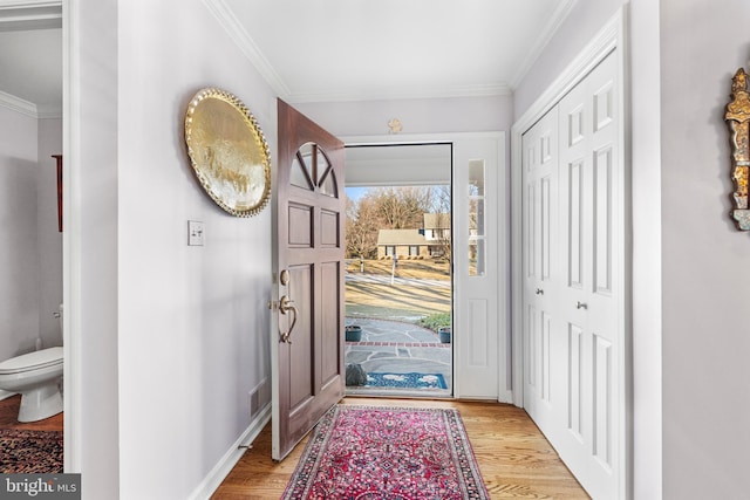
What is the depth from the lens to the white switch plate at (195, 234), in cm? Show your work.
Opposite edges: (195, 220), (195, 246)
Actual size parallel to the image plane ≈ 11.7 cm
Size in the image = 246 - 220 = 26 px
Focal length ≈ 360 px
Distance from the camera = focal length · actual size / size in the image = 360 · 11.7 / 26 = 162.0 cm
